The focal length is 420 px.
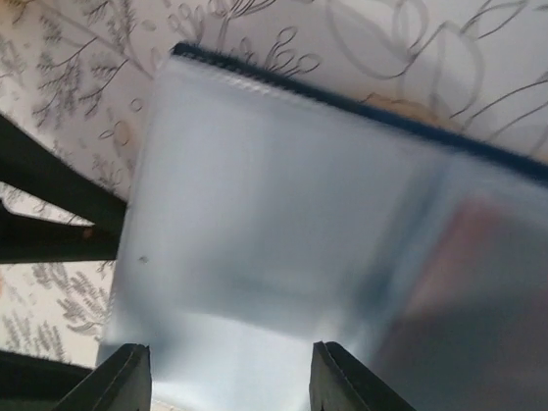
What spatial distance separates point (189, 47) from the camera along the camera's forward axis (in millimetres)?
127

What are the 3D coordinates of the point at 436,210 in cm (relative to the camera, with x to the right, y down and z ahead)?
(3.2, 0.1, 8.8)

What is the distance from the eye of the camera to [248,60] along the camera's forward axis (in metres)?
0.12

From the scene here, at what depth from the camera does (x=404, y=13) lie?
9.3 centimetres

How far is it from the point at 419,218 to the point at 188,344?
6.6 centimetres

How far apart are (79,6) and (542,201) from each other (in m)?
0.16

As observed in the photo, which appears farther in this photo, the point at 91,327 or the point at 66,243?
the point at 91,327

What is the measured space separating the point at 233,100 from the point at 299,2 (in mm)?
35

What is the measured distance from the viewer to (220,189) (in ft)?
0.31

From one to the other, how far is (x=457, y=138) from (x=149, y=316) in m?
0.09

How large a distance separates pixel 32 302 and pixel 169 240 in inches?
6.55

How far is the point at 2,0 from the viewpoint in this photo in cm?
18.7

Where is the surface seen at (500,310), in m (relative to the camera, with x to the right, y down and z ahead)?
(0.044, 0.020, 0.086)

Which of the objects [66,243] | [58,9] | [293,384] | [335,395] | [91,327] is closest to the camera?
[335,395]

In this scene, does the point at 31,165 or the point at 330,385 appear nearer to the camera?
the point at 330,385

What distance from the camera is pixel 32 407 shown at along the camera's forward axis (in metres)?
0.09

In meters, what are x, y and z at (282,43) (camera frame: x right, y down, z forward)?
(0.002, -0.041, 0.109)

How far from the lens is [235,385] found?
11.0cm

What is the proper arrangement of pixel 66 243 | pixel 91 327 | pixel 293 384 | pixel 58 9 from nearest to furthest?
1. pixel 293 384
2. pixel 66 243
3. pixel 58 9
4. pixel 91 327

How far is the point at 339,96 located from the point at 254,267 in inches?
1.78

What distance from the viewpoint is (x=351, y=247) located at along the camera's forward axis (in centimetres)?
9.4

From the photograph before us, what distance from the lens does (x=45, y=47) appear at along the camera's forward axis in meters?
0.17

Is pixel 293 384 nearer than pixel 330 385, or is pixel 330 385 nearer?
pixel 330 385
